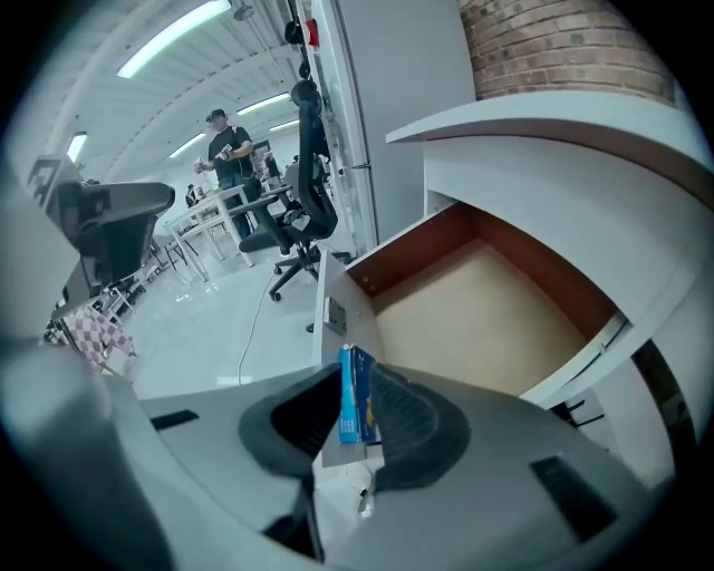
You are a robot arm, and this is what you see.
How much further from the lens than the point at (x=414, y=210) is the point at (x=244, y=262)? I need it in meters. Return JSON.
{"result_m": 1.05}
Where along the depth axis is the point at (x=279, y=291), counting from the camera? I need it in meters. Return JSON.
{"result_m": 1.17}
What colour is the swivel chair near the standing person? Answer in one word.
Black
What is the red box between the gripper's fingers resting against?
The box between the gripper's fingers is blue, not red.
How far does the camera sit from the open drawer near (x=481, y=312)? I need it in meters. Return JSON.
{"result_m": 0.21}
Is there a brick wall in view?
Yes, at the top right.
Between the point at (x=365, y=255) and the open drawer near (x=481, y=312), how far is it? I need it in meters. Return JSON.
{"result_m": 0.22}
